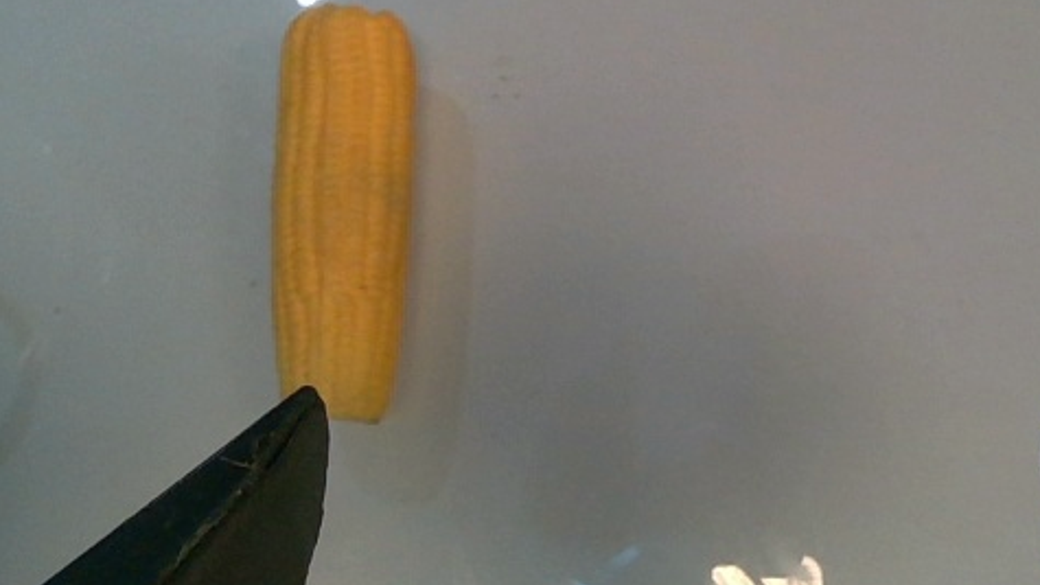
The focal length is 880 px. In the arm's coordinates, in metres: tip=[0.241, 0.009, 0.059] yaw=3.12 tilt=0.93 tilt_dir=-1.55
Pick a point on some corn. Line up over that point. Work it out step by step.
Corn: at (344, 209)
Where the gripper would land: (662, 546)
Error right in the image ≈ -0.110 m
Error up in the image ≈ 0.106 m
Image right, in the arm's axes = (cos(yaw), sin(yaw)) = (cos(3.12), sin(3.12)) = (-1.000, 0.022)
Image up, in the arm's axes = (-sin(yaw), cos(yaw)) = (-0.022, -1.000)
Move = error right × image right + error up × image up = -0.110 × (-1.000, 0.022) + 0.106 × (-0.022, -1.000) = (0.108, -0.108) m
Goal = tip + move = (0.241, 0.009) + (0.108, -0.108) = (0.349, -0.099) m
Length of the move = √(0.108² + (-0.108)²) = 0.153 m
Lined up before the move (within 0.02 m)? 0.153 ≥ 0.02, so no
